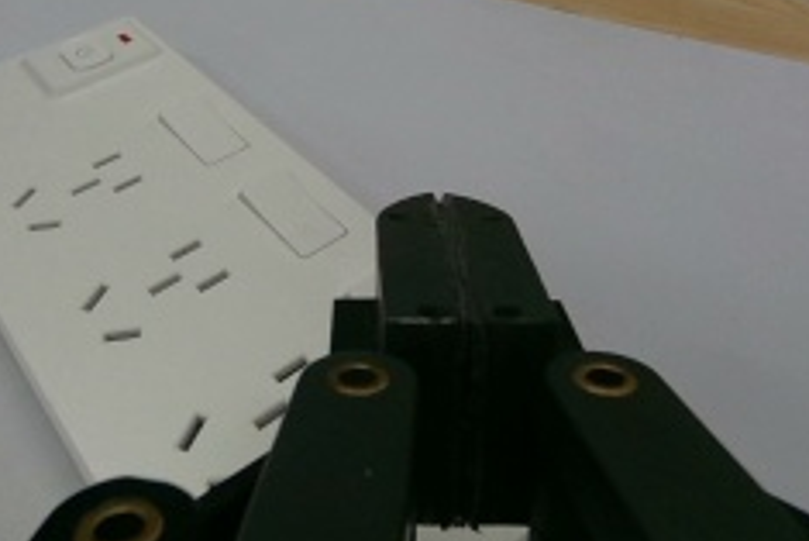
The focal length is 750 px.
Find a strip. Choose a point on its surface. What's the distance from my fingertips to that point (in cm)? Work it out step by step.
Where the fingertips would meet: pixel (433, 253), depth ≈ 11.2 cm
Strip: pixel (129, 263), depth ≈ 17.7 cm
Forward = object depth − fingertip depth = 17.7 − 11.2 = 6.5 cm
Right of the fingertips ≈ -6.7 cm
Down from the fingertips ≈ 0.6 cm
Total distance = √(forward² + right² + down²) = √(6.5² + (-6.7)² + 0.6²) = 9.4 cm
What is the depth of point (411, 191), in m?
0.23
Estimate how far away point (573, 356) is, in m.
0.07
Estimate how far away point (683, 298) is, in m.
0.20
